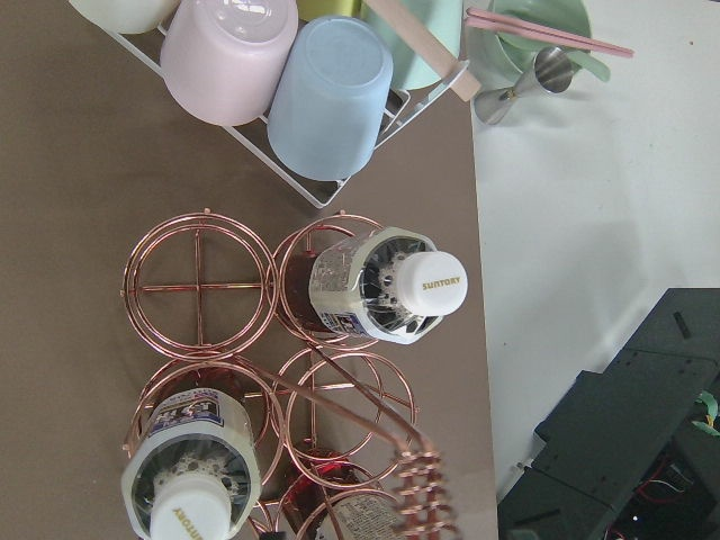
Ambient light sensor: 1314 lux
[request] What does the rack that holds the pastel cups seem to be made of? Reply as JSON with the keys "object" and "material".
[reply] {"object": "cup rack", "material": "white-coated metal wire"}
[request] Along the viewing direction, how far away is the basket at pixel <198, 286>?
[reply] 40.7 centimetres
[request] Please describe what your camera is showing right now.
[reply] I'm looking down at a copper-coloured wire rack holding bottles, with pastel cups on a white wire rack, and a green bowl and a shiny metal cup on a white surface nearby.
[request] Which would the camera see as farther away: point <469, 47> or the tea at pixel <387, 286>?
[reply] point <469, 47>
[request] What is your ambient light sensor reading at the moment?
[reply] My ambient light sensor reads 1314 lux.
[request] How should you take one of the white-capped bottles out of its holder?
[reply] Grip it firmly, lift along its tilt.
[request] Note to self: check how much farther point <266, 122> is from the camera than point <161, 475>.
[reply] 19.3 centimetres
